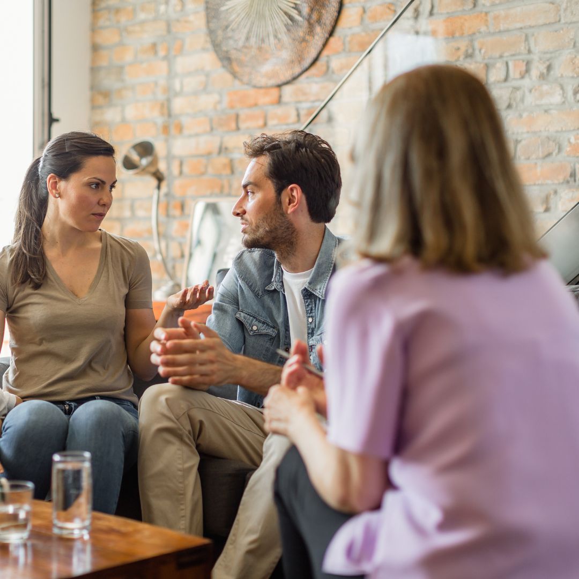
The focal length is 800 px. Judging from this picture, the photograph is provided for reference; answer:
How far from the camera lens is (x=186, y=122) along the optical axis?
12.7 feet

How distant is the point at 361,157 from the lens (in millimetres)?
971

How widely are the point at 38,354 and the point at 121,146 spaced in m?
2.27

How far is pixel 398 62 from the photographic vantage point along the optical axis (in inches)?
95.9

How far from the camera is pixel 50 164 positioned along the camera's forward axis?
2080 millimetres

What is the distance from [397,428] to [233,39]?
3.05 meters

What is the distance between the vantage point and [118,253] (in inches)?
84.0

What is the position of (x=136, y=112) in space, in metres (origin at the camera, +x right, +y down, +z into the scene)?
(-0.76, -0.88, 4.01)

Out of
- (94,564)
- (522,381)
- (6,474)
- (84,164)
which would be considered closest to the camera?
(522,381)

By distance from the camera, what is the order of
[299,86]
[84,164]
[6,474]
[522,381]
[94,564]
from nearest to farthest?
[522,381], [94,564], [6,474], [84,164], [299,86]

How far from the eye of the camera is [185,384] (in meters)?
1.78

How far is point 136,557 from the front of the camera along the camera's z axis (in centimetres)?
109

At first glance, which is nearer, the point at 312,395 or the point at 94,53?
the point at 312,395

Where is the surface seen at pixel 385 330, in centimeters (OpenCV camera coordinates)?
(10, 4, 87)

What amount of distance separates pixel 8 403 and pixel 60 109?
8.06 feet

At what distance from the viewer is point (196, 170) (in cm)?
382

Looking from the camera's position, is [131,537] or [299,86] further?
[299,86]

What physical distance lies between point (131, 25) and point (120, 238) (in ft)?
7.16

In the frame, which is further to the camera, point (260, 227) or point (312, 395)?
point (260, 227)

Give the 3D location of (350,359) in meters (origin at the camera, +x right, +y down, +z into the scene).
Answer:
(0.07, 0.08, 0.89)

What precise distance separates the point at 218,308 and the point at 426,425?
126cm

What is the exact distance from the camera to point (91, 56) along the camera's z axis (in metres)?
4.13

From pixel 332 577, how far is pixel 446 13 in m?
1.74
